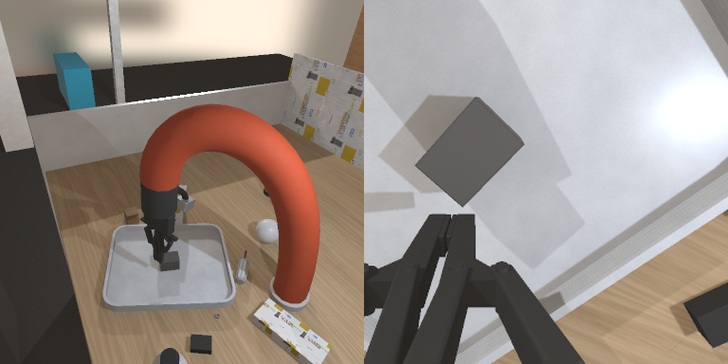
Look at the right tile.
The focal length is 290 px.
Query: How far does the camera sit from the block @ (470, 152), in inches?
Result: 6 in
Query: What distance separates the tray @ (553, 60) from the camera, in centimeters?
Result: 17 cm
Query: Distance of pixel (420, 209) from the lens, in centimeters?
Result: 18 cm
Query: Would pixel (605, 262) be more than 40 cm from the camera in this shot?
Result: nope
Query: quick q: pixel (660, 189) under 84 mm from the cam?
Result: nope
